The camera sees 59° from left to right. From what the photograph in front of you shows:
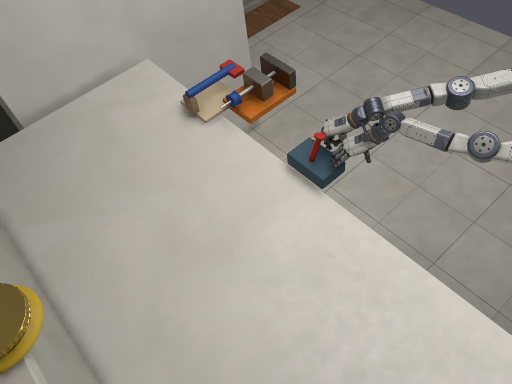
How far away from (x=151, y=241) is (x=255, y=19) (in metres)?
2.89

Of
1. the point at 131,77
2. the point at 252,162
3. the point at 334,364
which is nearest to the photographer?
the point at 334,364

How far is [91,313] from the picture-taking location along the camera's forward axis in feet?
4.49

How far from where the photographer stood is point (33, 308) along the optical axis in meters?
0.84

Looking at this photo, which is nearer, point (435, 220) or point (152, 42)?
point (152, 42)

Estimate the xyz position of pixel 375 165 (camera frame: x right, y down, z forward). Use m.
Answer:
(0.737, -0.163, 2.766)

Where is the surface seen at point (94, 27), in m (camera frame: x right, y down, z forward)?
(-0.696, -0.709, 1.933)

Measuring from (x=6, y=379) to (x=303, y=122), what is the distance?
252.4 centimetres

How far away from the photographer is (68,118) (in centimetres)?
193.2

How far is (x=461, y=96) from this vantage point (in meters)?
1.36

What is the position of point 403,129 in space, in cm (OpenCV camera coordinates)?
(44.1, -18.7, 134.1)

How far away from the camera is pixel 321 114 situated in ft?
10.12

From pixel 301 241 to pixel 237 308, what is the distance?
0.30 m

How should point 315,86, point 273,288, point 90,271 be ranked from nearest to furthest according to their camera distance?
1. point 273,288
2. point 90,271
3. point 315,86

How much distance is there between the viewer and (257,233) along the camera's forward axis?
4.860 feet

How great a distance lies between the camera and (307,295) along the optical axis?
1332 millimetres

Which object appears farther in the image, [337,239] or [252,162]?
[252,162]

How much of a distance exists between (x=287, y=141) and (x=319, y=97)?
1.556 ft

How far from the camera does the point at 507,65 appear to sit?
3190mm

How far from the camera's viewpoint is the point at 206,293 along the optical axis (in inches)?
53.93

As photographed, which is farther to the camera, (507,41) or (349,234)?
(507,41)

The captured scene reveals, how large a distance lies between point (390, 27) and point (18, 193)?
305.0 cm

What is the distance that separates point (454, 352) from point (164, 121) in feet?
4.38
